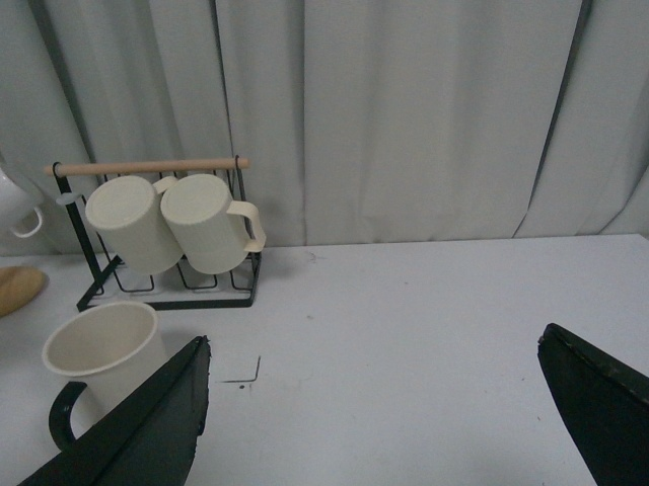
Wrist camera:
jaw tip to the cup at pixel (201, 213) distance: 36 centimetres
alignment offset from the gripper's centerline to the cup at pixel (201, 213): left: 14 centimetres; down: 11 centimetres
